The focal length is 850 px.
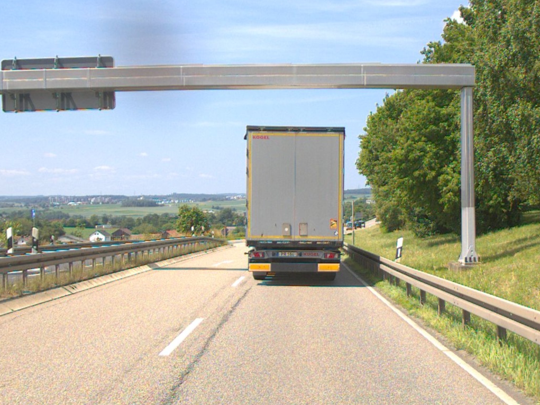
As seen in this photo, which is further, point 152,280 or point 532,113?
point 532,113

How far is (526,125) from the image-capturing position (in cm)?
3037

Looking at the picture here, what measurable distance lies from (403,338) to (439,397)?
421cm

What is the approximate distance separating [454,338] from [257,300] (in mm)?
7085

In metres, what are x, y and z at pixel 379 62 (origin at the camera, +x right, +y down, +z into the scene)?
(3.65, -4.43, 28.44)

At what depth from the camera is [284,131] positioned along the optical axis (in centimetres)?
2158

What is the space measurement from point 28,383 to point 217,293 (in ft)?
36.6

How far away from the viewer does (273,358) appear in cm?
1007

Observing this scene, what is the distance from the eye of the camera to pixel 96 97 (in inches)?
1181

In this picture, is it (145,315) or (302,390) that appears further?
(145,315)

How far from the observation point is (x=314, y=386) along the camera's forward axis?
8.32 metres

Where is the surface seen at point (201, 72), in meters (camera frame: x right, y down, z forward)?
(-2.25, -4.13, 28.63)

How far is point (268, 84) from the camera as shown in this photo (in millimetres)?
28420

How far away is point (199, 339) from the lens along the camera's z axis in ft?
38.9

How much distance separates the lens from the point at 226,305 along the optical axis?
1678 cm

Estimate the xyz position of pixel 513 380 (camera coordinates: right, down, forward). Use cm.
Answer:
(244, 170, 842)

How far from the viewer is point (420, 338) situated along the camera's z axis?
1193 centimetres

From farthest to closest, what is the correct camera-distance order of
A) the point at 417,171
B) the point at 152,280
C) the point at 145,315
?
the point at 417,171 > the point at 152,280 > the point at 145,315

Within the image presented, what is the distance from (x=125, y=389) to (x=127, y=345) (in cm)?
314

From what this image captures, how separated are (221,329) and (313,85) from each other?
1634 cm

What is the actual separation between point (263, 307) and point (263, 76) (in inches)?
531

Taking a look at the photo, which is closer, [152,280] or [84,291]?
[84,291]

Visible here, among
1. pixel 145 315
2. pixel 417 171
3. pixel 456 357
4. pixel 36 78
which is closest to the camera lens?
pixel 456 357
